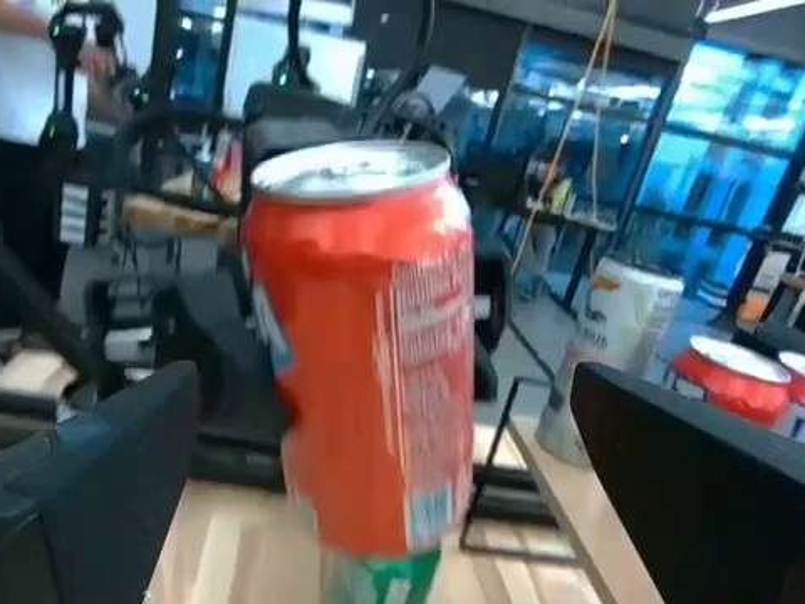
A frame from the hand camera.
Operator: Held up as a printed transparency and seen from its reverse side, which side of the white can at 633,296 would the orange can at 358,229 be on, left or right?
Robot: right
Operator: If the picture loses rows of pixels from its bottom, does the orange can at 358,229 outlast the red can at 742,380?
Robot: yes
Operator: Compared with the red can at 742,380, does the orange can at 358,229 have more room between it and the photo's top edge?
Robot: no
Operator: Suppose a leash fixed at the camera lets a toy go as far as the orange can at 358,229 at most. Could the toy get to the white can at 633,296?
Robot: no
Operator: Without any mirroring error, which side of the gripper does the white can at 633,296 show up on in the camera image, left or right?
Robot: right
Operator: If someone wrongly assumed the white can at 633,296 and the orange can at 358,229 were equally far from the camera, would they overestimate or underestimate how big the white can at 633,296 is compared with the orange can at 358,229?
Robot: underestimate
